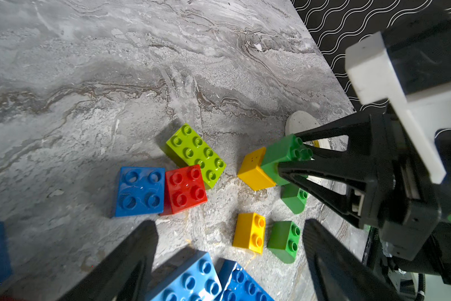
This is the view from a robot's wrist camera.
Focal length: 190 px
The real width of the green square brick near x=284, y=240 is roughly 1.3 inches.
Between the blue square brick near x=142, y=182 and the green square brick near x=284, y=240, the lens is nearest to the blue square brick.
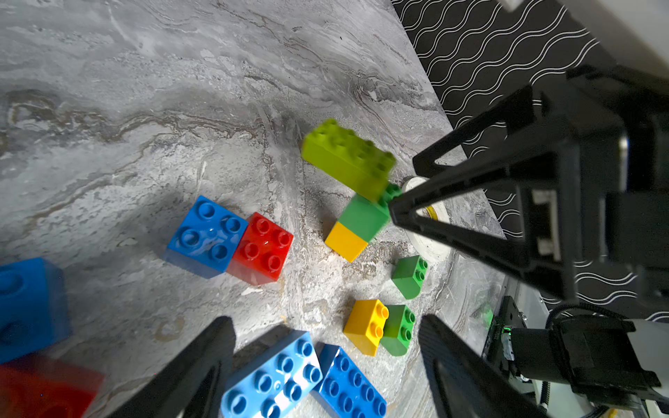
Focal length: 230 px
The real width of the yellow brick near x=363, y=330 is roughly 1.2 inches.
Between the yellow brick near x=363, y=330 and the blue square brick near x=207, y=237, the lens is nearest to the blue square brick.
